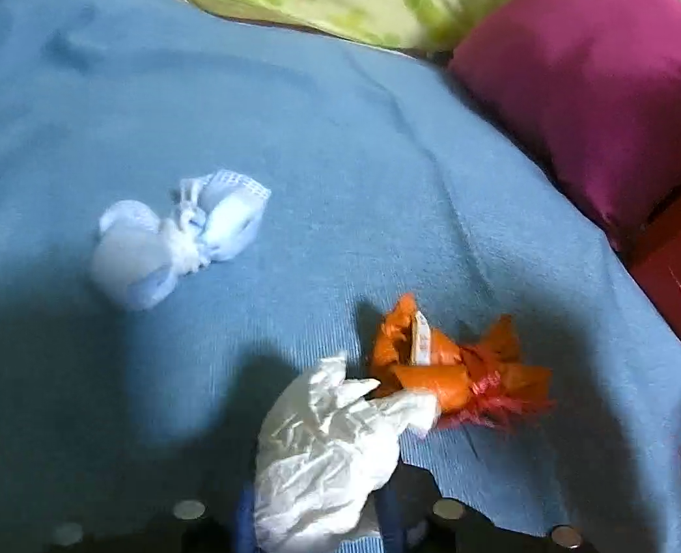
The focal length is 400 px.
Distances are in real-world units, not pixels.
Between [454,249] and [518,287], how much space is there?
4.4 cm

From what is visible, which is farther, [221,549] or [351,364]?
[351,364]

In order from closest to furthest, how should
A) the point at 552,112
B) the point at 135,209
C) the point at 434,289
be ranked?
1. the point at 135,209
2. the point at 434,289
3. the point at 552,112

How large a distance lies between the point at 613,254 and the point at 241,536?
0.382 metres

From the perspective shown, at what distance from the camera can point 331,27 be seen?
0.520 meters

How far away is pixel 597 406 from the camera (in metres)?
0.179

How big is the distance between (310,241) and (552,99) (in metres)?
0.333

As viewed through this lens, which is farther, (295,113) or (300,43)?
(300,43)

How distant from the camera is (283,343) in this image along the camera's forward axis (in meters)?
0.146

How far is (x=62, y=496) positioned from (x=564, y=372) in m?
0.229

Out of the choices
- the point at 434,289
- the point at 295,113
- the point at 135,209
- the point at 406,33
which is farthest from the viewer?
the point at 406,33

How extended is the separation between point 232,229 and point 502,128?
15.21 inches

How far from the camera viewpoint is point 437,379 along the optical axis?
13.0 centimetres

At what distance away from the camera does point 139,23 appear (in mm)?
302

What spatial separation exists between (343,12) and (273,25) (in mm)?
136

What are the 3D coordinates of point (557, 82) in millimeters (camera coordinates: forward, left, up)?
(337, -226, 209)

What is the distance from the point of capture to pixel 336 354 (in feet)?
0.492

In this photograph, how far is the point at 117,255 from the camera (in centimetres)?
12.2

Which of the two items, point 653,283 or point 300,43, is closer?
point 653,283

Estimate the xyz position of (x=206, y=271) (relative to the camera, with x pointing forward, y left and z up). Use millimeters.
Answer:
(157, 55, 3)

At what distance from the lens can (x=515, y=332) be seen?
188 mm

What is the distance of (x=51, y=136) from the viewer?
0.621 feet

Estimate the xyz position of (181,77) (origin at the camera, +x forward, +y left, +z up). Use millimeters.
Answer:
(265, 117, 158)
